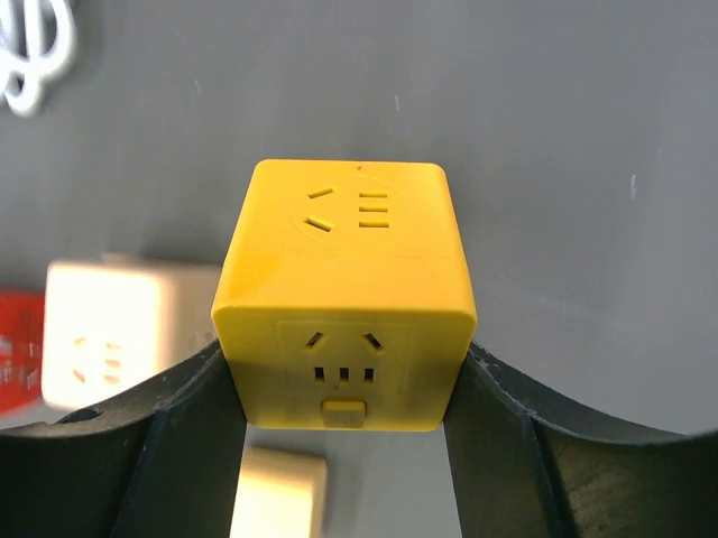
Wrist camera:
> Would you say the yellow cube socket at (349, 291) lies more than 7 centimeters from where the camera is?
yes
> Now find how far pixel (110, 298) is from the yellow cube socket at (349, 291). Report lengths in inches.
4.7 inches
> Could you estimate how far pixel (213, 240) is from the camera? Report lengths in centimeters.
22.1 centimeters
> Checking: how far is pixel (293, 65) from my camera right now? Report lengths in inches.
8.4 inches
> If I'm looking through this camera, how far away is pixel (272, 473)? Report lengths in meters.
0.198 meters
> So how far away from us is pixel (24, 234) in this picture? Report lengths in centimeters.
23.8 centimeters
